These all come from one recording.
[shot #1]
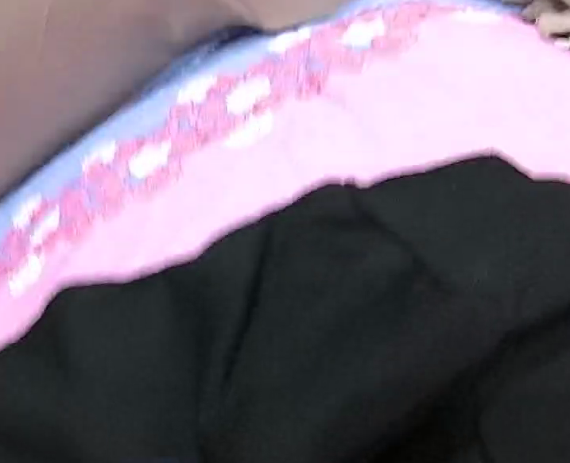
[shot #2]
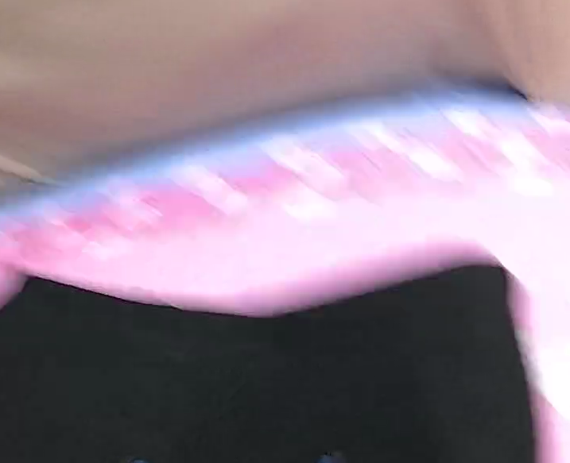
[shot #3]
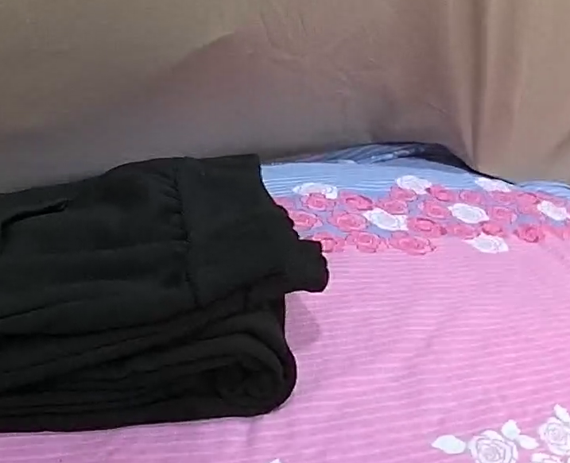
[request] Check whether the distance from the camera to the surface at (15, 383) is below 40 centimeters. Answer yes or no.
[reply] yes
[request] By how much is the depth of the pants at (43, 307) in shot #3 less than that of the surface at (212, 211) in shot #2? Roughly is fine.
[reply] 25 centimeters
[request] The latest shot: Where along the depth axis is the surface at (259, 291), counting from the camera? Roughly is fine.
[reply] 20 centimeters
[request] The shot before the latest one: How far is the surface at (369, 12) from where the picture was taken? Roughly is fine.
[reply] 43 centimeters
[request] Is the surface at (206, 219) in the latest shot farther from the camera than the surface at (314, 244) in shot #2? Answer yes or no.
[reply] no
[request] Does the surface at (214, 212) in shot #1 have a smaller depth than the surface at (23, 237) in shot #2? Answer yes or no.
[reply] yes
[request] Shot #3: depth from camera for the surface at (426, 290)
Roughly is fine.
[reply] 33 centimeters
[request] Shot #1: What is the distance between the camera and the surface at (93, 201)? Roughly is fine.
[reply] 35 centimeters
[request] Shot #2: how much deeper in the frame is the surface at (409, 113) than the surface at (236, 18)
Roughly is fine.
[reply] 8 centimeters
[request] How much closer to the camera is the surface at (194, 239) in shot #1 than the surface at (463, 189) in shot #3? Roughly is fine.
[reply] 21 centimeters
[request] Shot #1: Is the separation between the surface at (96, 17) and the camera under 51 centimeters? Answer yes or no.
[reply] yes
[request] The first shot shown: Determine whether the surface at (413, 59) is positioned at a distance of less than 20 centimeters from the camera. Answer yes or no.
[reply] no
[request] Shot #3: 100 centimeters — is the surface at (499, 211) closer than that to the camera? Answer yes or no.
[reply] yes
